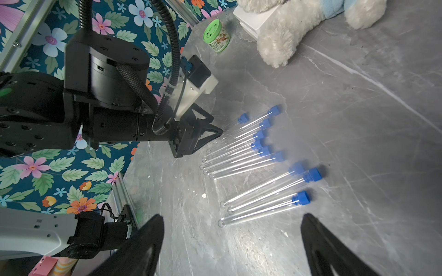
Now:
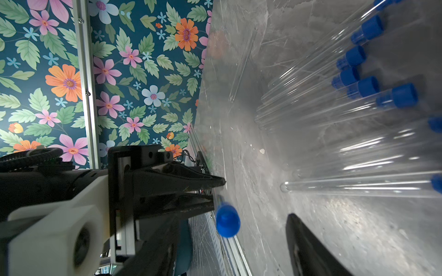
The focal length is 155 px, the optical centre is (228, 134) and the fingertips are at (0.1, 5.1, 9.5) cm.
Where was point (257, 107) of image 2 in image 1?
[203, 157]
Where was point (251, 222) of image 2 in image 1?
[186, 271]
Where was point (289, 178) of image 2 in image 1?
[224, 214]
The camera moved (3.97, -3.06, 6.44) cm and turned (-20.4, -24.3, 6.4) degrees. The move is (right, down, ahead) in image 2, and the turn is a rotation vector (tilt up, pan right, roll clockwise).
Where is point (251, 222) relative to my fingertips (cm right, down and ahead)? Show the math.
In image 1: (186, 271)
Lens distortion: small
Corrected for the turn = (186, 271) rotated by (20.4, 24.3, -6.4) degrees = (265, 193)
Parallax in y = 193 - 222 = -29 px
Pixels from centre = 193 - 134 = 59 px
Depth = (focal length * move down - pixels from centre * move ahead) / parallax = (155 * (-3.06) - 59 * 6.44) / (-29) = (-474.3 - 379.96) / (-29) = -854.26 / (-29) = 29.5 cm
Right of the camera: about 4.4 cm
Down from the camera: about 15.6 cm
From the fingertips = (right, down, depth) - fingertips = (4.4, 15.6, 29.5) - (0.1, 5.1, 9.5) = (4.3, 10.5, 20.0) cm
Between the fingers? no
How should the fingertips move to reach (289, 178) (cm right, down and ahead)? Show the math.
In image 1: (224, 214)
Lens distortion: small, but non-square pixels can throw off triangulation
Depth: about 21.3 cm
Right of the camera: about 8.4 cm
Down from the camera: about 5.6 cm
From the fingertips = (right, down, depth) - fingertips = (8.4, 5.6, 21.3) - (0.1, 5.1, 9.5) = (8.3, 0.5, 11.8) cm
Between the fingers? no
